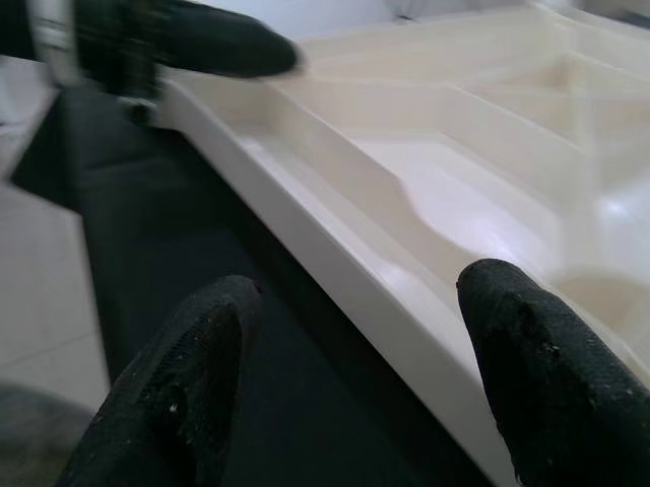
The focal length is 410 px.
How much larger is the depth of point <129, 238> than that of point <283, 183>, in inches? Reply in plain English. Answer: About 1.4 inches.
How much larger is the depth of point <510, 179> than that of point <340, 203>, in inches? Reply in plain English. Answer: About 1.9 inches.
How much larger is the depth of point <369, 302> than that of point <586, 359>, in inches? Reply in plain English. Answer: About 3.3 inches.
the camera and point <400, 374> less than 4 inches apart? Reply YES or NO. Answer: NO
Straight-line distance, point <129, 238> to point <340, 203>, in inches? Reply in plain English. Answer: Looks like 4.5 inches.
